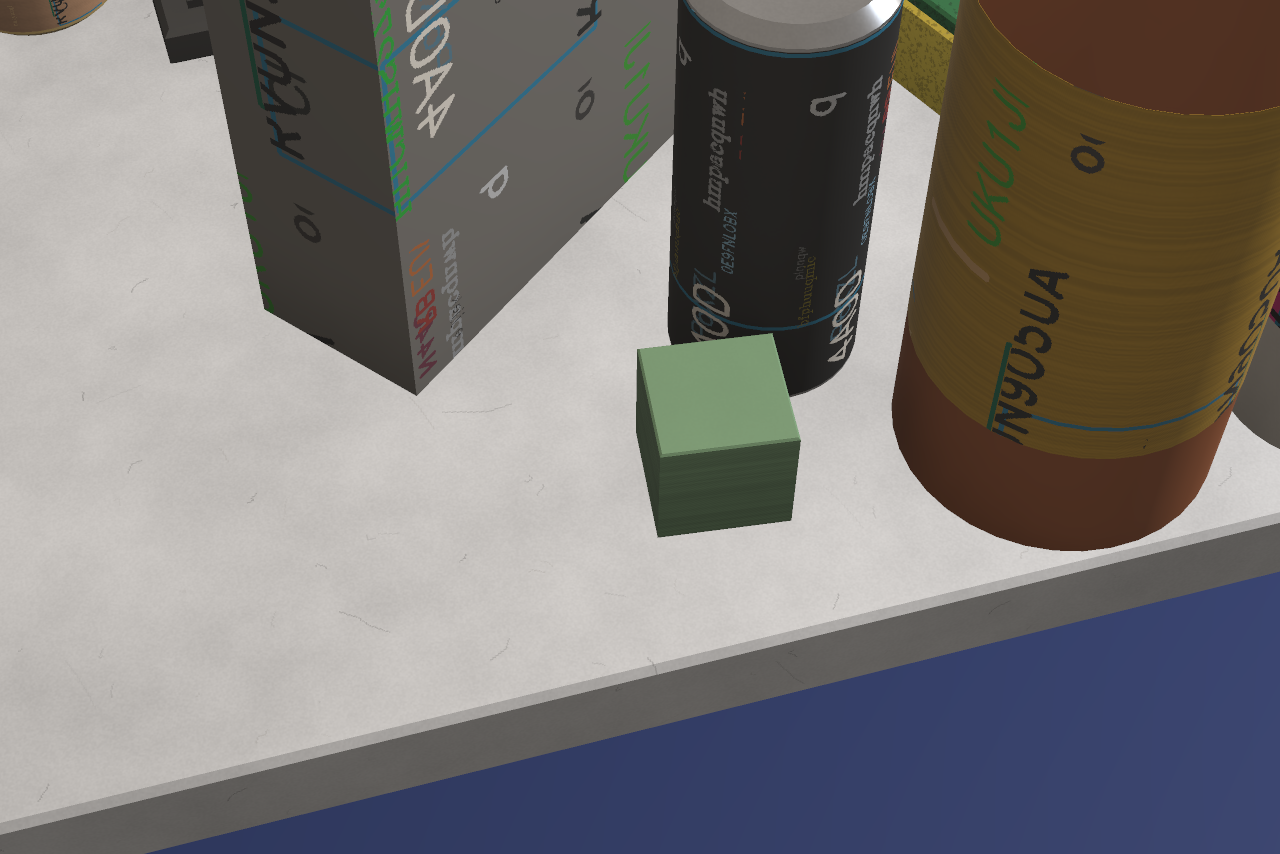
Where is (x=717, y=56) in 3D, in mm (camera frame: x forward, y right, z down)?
(475, 18, -86)

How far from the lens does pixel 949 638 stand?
0.55 meters

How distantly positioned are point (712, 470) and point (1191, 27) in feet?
0.57

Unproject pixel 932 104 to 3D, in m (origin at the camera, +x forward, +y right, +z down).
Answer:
(0.637, 0.091, -0.100)

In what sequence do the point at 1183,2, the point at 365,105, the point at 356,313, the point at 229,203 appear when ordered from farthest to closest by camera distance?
the point at 229,203 → the point at 356,313 → the point at 365,105 → the point at 1183,2

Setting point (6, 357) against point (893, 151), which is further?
point (893, 151)

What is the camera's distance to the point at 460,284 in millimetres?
558

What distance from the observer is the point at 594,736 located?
1.743 ft

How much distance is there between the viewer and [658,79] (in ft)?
1.98

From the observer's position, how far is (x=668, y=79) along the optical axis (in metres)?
0.61

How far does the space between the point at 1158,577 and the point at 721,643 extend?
124 mm

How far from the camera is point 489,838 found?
46.19 inches

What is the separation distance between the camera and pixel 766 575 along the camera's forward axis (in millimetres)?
532

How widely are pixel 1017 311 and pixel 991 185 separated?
0.112 ft

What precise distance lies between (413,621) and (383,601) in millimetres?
10

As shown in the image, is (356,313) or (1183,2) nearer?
(1183,2)

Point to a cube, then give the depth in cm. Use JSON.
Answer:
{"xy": [716, 434], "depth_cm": 51.5}

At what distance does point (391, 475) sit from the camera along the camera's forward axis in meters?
0.55
